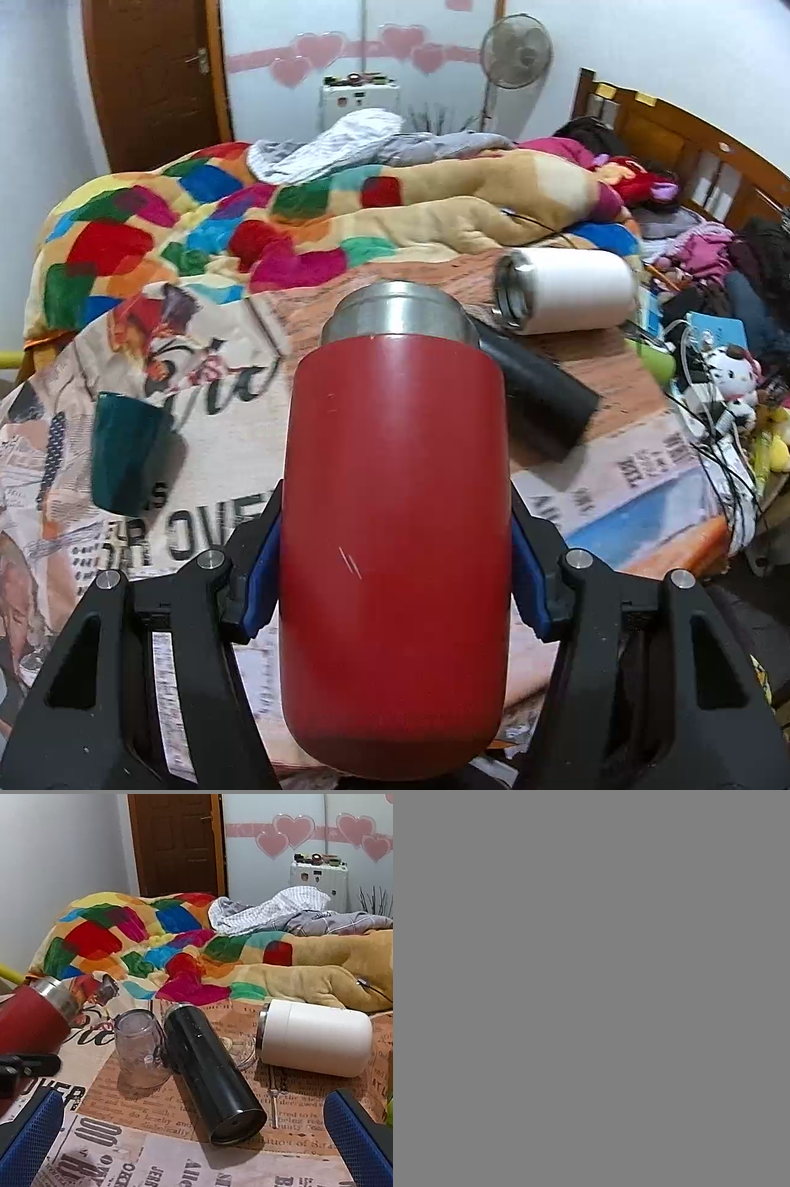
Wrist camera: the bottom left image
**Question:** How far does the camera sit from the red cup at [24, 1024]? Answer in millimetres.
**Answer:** 215 mm

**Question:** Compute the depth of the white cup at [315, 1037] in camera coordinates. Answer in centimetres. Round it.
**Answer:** 34 cm

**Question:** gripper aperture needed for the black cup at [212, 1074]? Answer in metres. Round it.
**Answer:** 0.06 m

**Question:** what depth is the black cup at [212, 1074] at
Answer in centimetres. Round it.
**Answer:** 33 cm

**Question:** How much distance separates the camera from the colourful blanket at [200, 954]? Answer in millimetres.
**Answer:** 890 mm

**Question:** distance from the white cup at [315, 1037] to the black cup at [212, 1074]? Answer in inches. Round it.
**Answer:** 5 in

